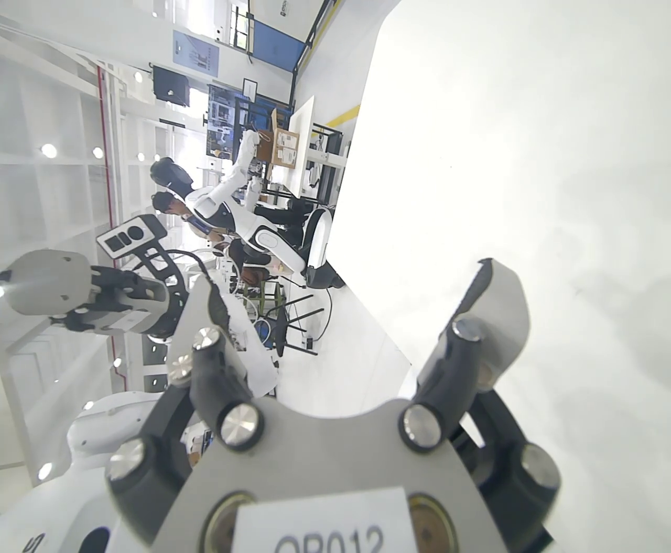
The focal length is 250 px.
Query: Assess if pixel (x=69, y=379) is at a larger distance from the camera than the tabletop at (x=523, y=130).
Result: Yep.
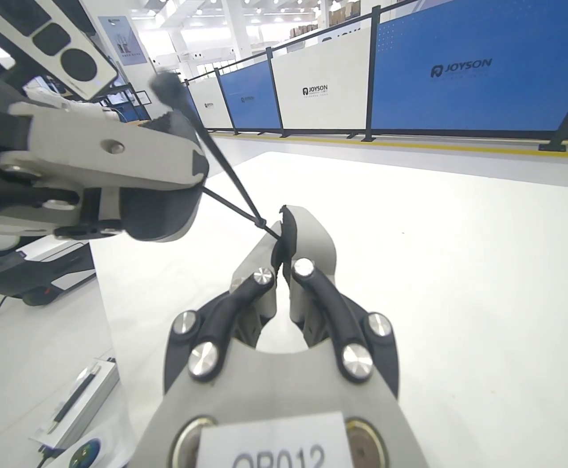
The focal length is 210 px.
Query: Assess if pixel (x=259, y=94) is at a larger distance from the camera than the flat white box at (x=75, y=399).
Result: Yep.
